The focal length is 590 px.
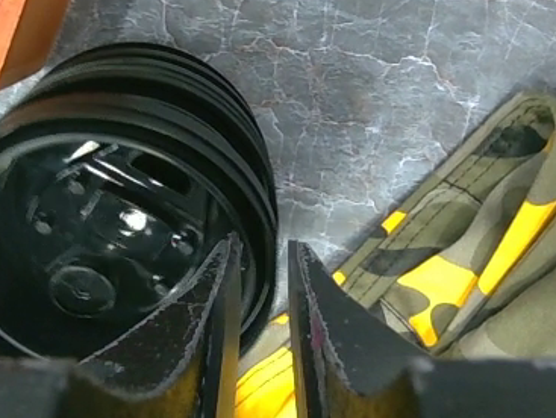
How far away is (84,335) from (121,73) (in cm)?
7.9

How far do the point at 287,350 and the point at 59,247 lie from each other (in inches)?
4.57

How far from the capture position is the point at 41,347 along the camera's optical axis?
0.172m

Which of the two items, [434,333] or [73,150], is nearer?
[73,150]

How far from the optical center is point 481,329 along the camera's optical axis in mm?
235

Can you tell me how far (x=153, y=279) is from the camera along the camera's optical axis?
176 millimetres

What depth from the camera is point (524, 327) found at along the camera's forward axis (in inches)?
8.85

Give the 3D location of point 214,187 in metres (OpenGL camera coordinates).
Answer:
(-0.016, 0.006, -0.151)

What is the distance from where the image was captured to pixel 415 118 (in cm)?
23.0

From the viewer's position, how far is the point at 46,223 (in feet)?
0.561

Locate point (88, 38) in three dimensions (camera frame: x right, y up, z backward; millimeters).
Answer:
(-69, 62, -212)

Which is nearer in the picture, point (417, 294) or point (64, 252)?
point (64, 252)

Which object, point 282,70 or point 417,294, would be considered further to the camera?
point 417,294

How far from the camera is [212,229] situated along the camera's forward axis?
170mm

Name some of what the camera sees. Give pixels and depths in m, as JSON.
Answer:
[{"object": "black lids", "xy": [93, 217], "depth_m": 0.171}]

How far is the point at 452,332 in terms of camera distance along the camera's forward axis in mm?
248

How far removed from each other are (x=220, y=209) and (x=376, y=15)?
100mm

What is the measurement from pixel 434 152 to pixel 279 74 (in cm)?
6.9
